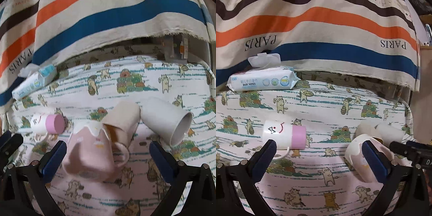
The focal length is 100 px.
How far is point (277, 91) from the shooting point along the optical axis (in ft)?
0.83

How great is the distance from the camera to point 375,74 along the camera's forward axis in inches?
14.04

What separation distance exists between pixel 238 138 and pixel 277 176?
0.20 metres

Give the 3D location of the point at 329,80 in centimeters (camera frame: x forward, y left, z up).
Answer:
(43.4, -2.5, 11.9)

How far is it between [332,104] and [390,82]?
260 millimetres

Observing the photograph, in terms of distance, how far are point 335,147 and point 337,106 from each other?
0.405 feet

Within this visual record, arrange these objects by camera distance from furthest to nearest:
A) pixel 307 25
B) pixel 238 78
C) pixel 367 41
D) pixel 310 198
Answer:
pixel 367 41
pixel 307 25
pixel 238 78
pixel 310 198

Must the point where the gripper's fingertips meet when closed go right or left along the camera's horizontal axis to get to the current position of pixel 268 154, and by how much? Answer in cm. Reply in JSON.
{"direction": "left", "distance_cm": 4.7}

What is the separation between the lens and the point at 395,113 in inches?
15.37

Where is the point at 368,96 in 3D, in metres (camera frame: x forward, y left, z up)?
(0.369, -0.175, 0.045)

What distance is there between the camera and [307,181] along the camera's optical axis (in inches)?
6.37

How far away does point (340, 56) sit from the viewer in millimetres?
313

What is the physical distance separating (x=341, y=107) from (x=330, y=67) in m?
0.14

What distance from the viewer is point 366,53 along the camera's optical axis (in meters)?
0.31

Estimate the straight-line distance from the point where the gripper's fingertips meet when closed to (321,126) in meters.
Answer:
0.18

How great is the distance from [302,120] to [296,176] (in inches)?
6.30

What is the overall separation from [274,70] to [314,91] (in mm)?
128

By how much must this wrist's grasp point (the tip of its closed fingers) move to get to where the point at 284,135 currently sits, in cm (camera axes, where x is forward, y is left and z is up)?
(8.7, 8.3, -2.4)

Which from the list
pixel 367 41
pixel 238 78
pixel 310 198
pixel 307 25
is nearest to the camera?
pixel 310 198

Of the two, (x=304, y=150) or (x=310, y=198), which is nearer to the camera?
(x=310, y=198)

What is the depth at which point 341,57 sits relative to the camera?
1.029 feet

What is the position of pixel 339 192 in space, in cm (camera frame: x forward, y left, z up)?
(14.4, -3.3, -15.9)

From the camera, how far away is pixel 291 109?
0.27 meters

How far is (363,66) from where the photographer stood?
1.085 feet

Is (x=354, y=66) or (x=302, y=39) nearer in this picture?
(x=302, y=39)

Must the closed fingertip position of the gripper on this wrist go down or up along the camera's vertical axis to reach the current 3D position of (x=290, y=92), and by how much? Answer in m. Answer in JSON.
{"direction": "up", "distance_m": 0.082}

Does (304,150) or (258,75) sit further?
(304,150)
